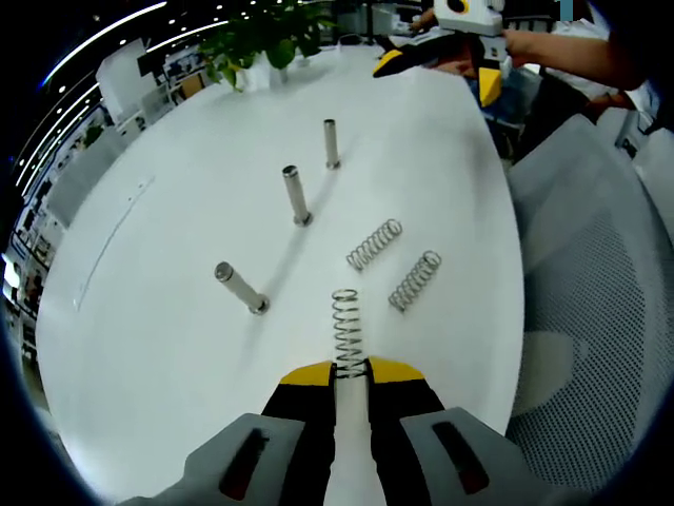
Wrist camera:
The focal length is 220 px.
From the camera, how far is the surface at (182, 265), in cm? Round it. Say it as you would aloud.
eighteen centimetres

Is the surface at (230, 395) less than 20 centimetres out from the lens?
yes

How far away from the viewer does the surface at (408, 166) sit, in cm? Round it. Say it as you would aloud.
twenty-four centimetres

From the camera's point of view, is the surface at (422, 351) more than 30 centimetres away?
no

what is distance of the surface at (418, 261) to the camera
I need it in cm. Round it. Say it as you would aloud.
seventeen centimetres

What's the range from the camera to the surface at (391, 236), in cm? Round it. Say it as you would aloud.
eighteen centimetres

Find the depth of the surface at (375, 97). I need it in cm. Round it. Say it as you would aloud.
thirty-seven centimetres

